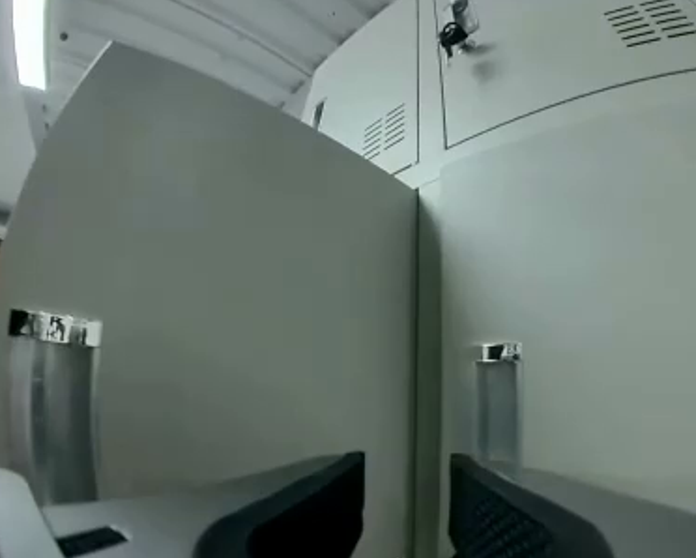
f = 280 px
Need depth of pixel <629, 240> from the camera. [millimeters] 112 mm
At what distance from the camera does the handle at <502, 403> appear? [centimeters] 14.7 cm
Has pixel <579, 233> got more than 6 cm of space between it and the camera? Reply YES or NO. YES
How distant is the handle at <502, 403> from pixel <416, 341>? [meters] 0.087 m
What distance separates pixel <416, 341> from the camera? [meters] 0.220 m
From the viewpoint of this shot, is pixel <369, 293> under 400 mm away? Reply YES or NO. YES
